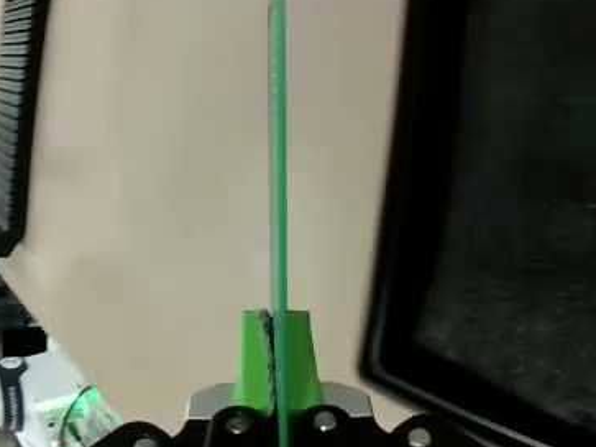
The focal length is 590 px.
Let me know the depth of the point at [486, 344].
0.225 m
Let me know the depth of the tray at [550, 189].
0.205 m
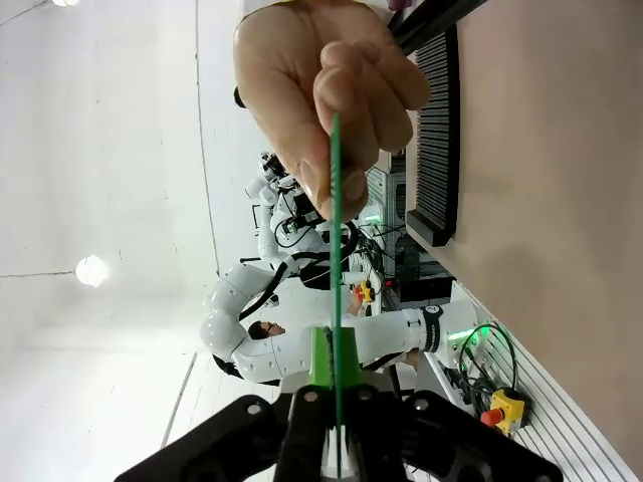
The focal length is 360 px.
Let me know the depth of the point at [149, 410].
3.046 m
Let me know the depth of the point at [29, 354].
3.489 m
